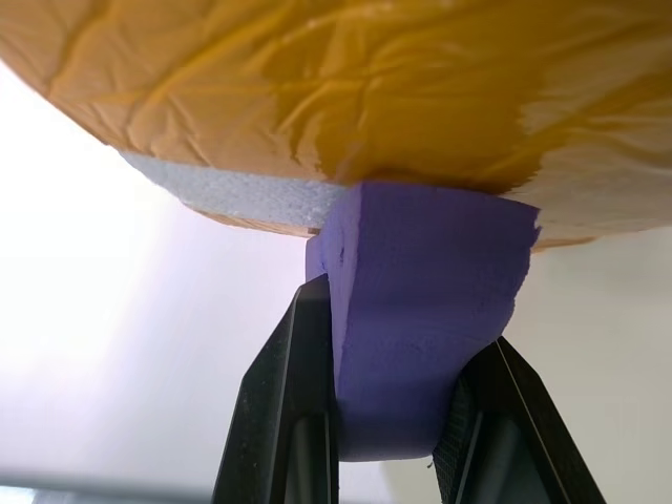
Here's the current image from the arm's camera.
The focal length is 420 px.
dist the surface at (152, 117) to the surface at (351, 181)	29 mm
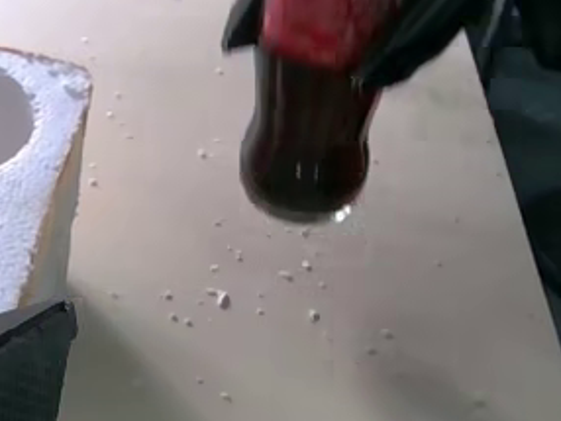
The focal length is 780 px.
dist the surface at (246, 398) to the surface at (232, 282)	65 mm
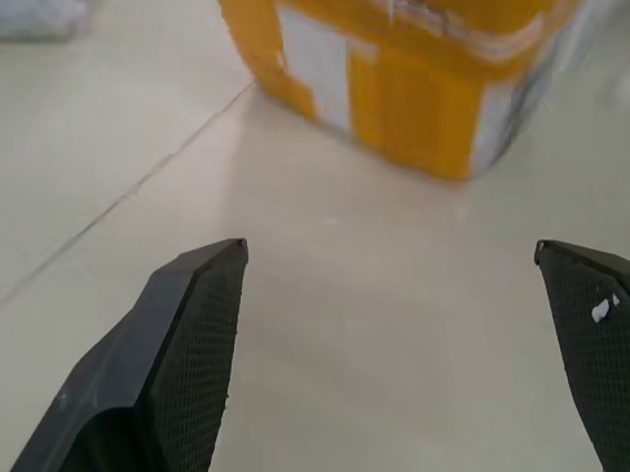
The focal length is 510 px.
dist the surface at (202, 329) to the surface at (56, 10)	348 mm
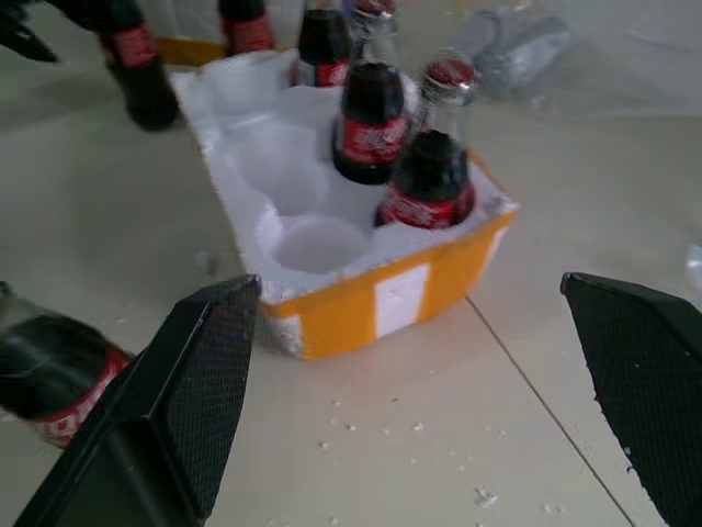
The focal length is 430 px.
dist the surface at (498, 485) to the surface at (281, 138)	288 mm
